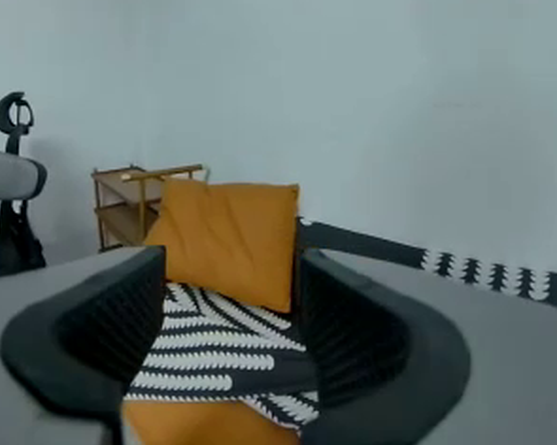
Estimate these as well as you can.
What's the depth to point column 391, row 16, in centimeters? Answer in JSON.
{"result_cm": 54.6}
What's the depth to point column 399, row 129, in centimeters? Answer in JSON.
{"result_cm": 65.6}
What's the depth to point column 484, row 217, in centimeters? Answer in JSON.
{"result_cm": 60.4}
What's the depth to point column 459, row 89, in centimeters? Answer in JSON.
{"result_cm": 53.6}
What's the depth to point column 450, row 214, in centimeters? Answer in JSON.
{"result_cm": 65.2}
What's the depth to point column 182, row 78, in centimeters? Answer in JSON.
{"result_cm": 110.9}
